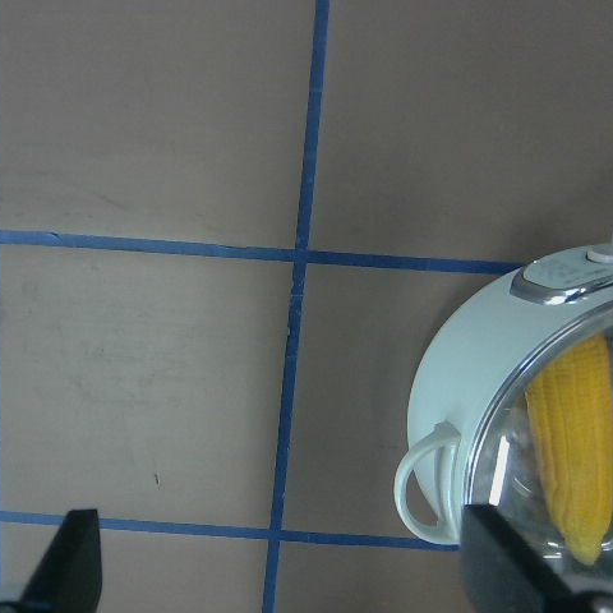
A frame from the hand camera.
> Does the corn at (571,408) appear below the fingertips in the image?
No.
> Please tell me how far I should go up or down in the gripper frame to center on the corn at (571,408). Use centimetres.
Shift 2.9 centimetres down.
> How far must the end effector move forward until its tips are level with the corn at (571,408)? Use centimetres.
About 21.5 centimetres.
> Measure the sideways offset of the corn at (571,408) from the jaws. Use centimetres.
Looks like 20.7 centimetres right.
